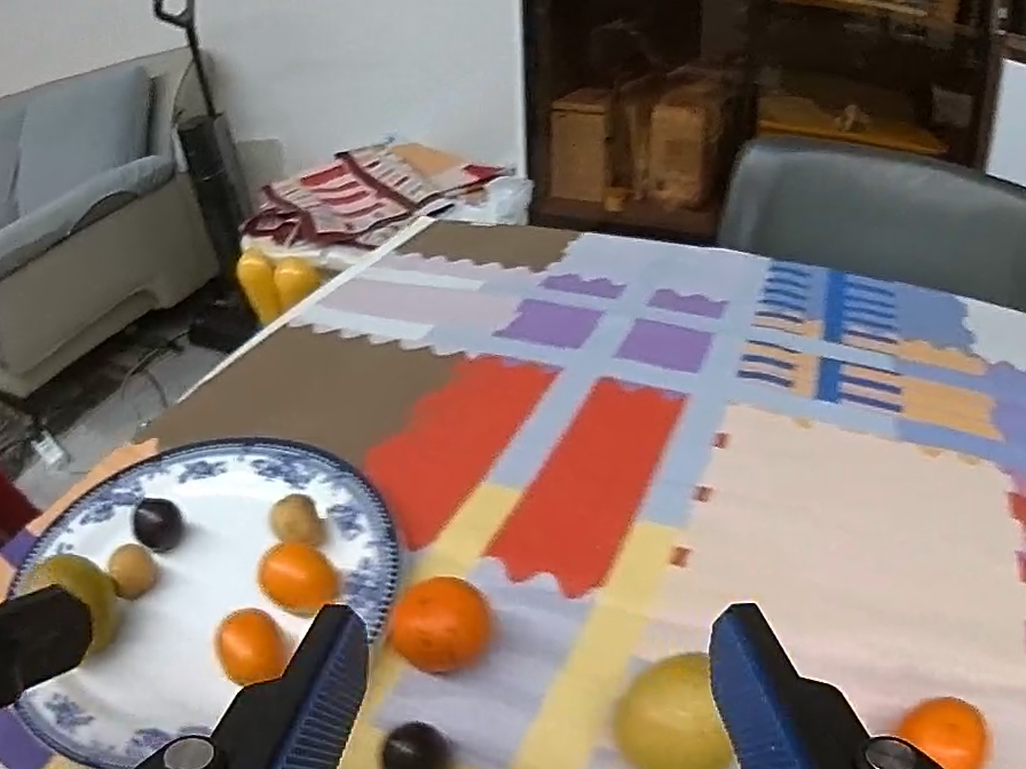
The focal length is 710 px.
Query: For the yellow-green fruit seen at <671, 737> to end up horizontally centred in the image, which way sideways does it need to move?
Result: left
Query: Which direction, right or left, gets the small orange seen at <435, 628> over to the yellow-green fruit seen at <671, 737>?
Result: right
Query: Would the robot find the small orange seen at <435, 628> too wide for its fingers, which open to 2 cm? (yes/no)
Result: yes
